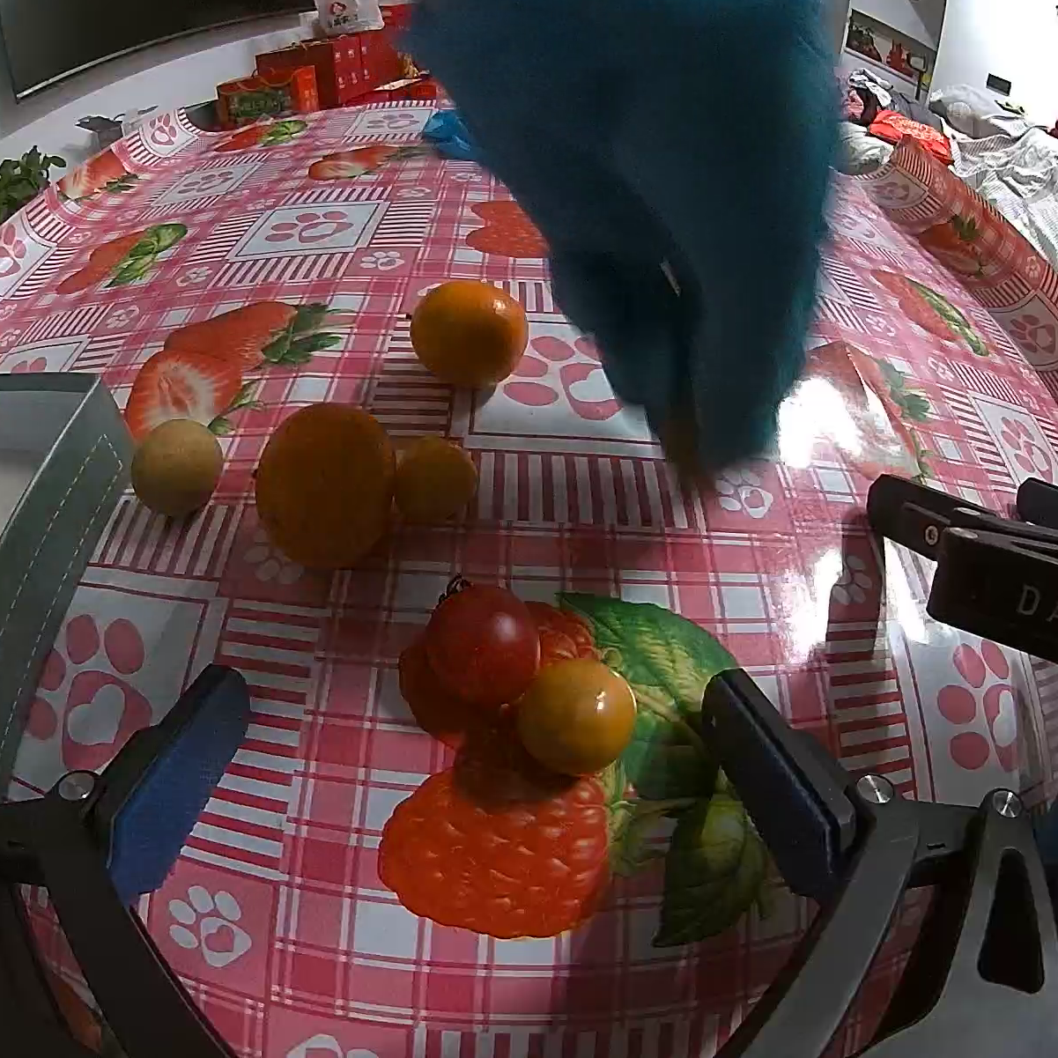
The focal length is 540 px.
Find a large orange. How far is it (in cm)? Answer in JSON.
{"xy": [325, 486], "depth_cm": 11.0}
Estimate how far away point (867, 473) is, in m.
0.15
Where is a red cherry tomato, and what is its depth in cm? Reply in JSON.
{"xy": [482, 645], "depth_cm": 10.3}
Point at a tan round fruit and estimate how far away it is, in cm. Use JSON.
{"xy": [175, 466], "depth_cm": 12.8}
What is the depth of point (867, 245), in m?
0.28
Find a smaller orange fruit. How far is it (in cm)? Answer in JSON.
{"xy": [435, 479], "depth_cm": 13.1}
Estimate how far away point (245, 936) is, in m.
0.08
